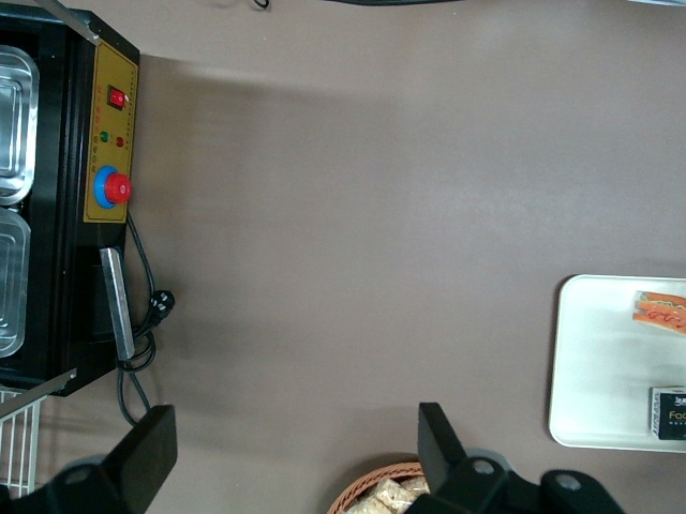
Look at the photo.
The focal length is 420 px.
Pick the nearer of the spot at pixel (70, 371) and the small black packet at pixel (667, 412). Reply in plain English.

The spot at pixel (70, 371) sits closer.

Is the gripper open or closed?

The gripper is open, with its two black jaws well apart.

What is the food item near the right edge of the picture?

A wrapped sandwich

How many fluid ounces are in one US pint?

16 fluid ounces

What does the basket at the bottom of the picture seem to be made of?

Woven wicker

